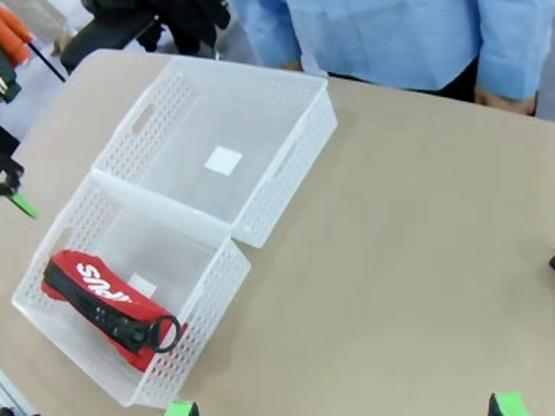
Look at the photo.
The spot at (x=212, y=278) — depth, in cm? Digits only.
55.5
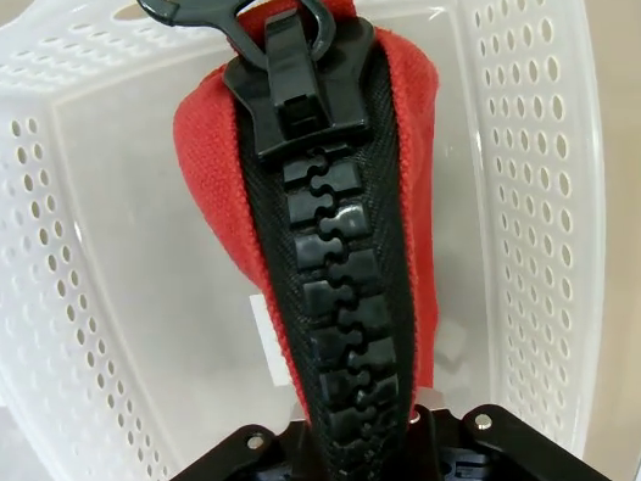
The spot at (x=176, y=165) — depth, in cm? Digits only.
18.0
